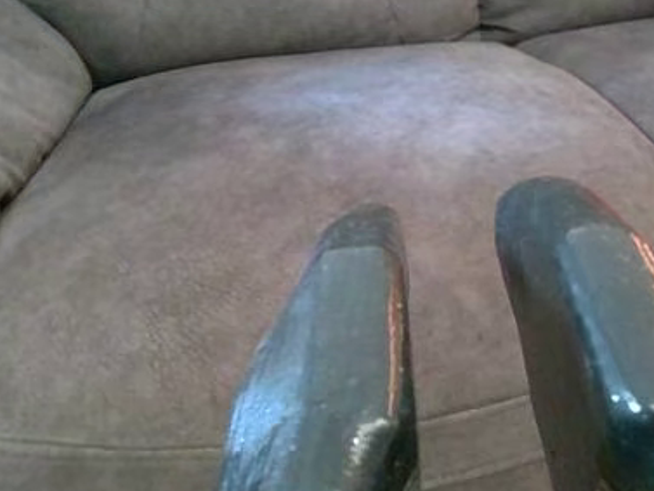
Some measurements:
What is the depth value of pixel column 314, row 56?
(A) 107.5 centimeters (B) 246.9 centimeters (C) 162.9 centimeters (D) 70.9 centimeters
(D)
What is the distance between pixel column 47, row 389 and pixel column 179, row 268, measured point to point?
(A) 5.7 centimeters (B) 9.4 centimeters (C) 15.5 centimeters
(B)
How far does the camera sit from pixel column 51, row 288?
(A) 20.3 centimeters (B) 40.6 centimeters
(B)
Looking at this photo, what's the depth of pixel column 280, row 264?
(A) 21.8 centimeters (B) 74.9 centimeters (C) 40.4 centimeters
(C)
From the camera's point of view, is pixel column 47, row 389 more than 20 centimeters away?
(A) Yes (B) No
(A)
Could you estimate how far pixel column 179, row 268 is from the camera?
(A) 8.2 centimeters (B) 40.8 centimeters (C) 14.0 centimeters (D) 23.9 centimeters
(B)
